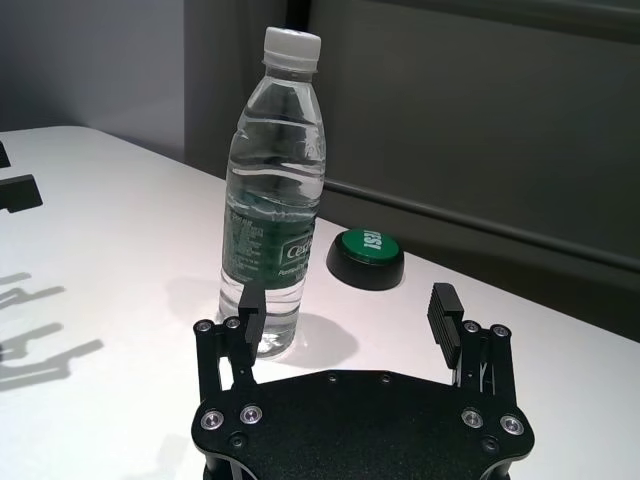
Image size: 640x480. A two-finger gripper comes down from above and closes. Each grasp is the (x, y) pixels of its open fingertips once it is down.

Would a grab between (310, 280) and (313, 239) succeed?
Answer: No

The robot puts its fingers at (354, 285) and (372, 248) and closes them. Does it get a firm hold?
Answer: Yes

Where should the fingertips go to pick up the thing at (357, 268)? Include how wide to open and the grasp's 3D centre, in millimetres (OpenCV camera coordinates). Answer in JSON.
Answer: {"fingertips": [[326, 252], [404, 277]], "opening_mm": 90, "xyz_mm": [47, 23, 434]}

